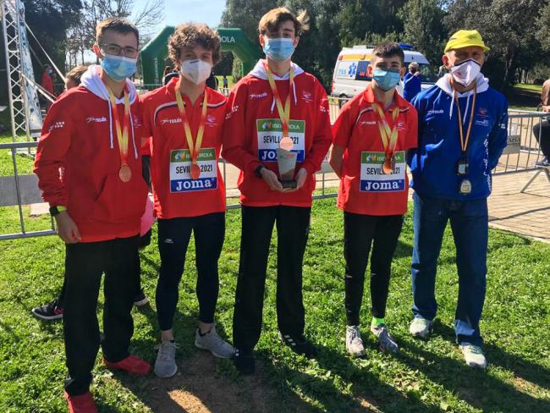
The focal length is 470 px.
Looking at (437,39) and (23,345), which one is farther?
(437,39)

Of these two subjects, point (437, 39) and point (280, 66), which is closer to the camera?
point (280, 66)

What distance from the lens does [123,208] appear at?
9.05 feet

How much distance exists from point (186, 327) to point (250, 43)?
61.0 ft

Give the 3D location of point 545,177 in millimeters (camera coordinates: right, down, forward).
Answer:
(5826, -629, 10164)

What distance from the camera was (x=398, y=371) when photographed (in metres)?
3.32

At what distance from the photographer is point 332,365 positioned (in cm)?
336

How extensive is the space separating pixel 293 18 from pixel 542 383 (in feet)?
9.77

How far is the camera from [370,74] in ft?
10.4

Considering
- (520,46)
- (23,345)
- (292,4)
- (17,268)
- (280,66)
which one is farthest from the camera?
(292,4)

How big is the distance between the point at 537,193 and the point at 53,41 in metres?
28.5

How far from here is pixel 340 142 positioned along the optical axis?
3.28 m

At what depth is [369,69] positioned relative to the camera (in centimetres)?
336

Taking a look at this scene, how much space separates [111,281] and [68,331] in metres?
0.37

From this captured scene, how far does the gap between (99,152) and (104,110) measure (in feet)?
0.79

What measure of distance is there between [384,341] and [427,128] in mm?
1631

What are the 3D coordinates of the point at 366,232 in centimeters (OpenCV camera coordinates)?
(65, 18, 335)

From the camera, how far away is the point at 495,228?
21.7 feet

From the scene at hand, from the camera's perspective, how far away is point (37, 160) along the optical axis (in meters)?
2.49

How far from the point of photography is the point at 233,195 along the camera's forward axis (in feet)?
26.3

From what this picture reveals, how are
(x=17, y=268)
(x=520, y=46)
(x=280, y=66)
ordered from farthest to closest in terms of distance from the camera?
(x=520, y=46) > (x=17, y=268) > (x=280, y=66)

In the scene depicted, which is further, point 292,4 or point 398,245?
point 292,4

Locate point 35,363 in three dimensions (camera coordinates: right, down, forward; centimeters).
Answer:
(-170, 111, 335)
